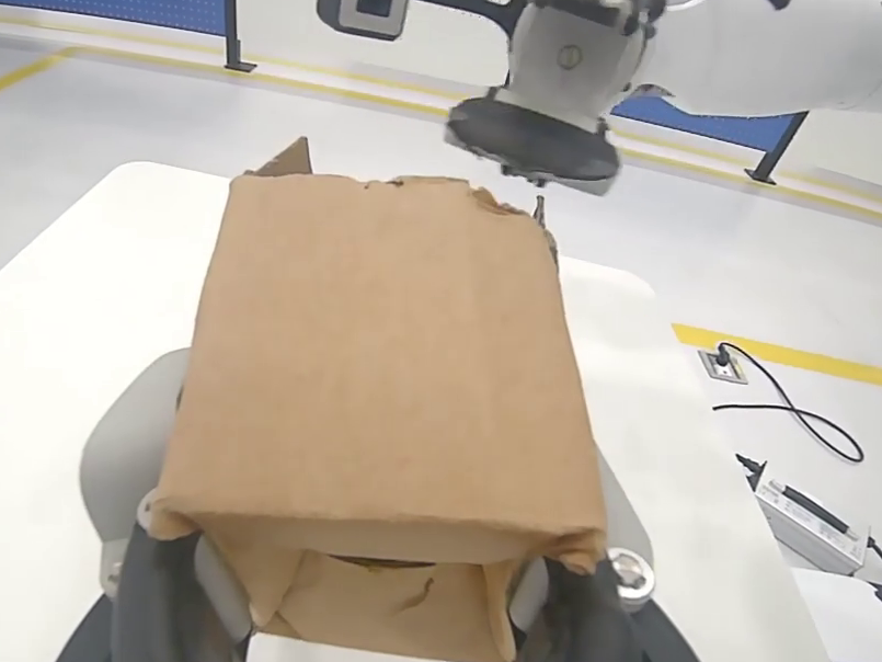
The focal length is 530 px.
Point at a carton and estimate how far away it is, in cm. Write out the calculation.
Position in the image: (380, 352)
Endpoints: (184, 377), (594, 445)
Span in the image = √((594 − 184)² + (445 − 377)²) = 416 px
Physical span ≈ 7.0 cm
Distance = focal length × physical span ÷ span in the image = 530 × 7.0 ÷ 416 = 8.9 cm
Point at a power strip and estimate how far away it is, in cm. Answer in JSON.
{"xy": [810, 521], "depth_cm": 108.6}
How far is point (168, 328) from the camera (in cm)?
39.0
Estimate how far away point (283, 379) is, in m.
0.09
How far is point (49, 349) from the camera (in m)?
0.35
